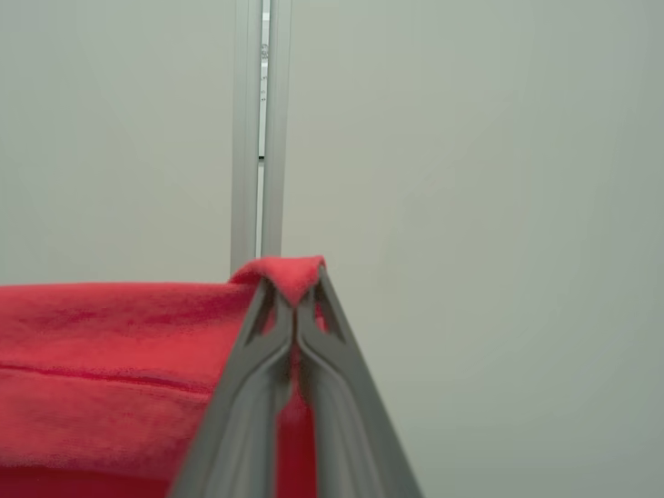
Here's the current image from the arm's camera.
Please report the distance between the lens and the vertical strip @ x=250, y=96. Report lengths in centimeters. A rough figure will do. 64
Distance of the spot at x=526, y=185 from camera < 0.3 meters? No
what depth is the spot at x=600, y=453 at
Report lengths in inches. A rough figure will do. 26
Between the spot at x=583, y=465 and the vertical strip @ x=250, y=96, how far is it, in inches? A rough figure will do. 28
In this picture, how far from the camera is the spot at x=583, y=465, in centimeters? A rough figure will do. 67
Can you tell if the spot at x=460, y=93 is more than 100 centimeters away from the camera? No
